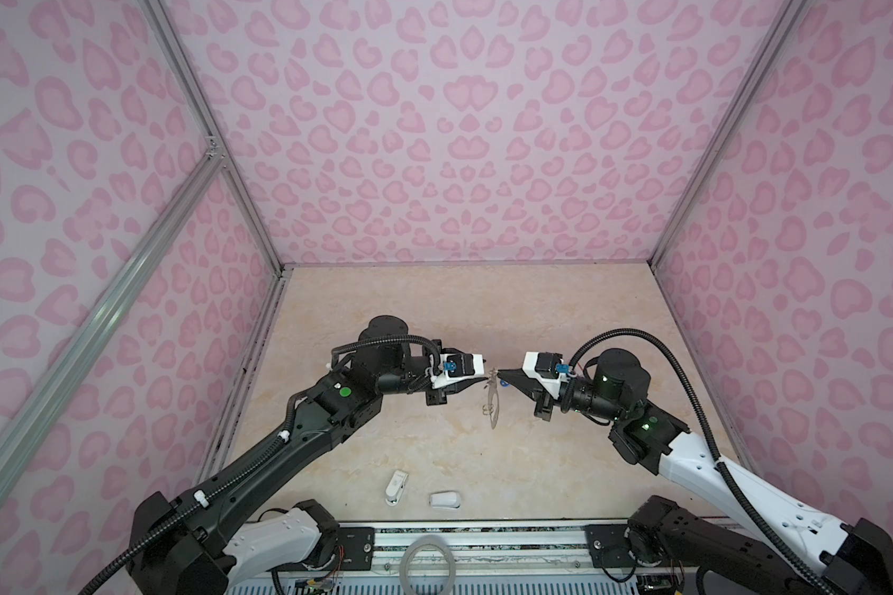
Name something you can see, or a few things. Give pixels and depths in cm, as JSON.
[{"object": "white clip device", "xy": [394, 490], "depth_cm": 78.3}, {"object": "aluminium base rail", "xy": [600, 557], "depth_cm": 73.7}, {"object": "white rounded plastic piece", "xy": [441, 500], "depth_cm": 78.5}]
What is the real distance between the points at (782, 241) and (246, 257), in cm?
128.4
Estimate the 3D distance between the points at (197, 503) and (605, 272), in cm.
112.9
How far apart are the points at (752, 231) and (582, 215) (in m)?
0.39
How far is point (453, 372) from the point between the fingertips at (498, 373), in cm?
16.5
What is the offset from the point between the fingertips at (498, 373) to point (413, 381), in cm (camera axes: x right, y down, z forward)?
-14.2, -0.5, -9.2
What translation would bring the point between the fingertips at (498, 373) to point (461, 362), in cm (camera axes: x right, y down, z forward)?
-7.0, -4.3, -15.0
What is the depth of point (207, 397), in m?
0.93
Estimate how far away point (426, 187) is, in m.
1.06
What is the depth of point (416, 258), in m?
1.25
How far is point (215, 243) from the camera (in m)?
0.96
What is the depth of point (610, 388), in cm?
57.1
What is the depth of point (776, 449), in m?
0.84
